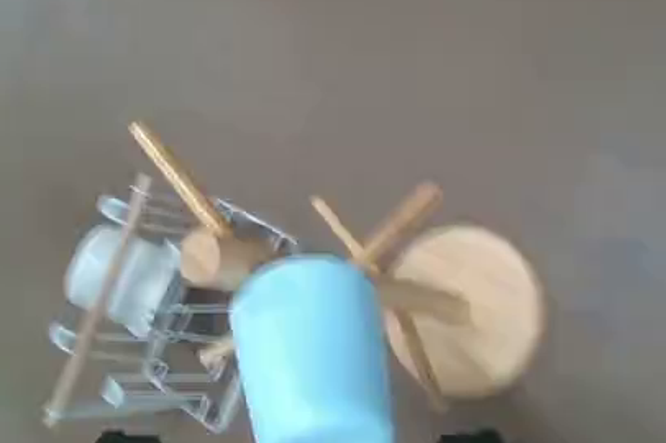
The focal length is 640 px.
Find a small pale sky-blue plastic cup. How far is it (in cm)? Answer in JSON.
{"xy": [307, 312], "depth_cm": 27.5}
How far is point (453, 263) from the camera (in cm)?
57.3
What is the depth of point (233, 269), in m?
0.29
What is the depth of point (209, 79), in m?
0.78
